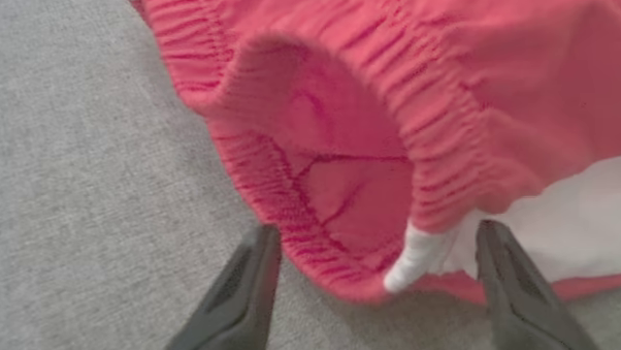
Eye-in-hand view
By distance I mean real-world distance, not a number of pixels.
Measured point to point, the spot at pixel (289, 216) and the spot at pixel (365, 339) are 3.9cm apart.
The spot at pixel (325, 27) sits 9.6cm from the camera.
The camera sees the spot at pixel (285, 119) at a depth of 13.2cm.
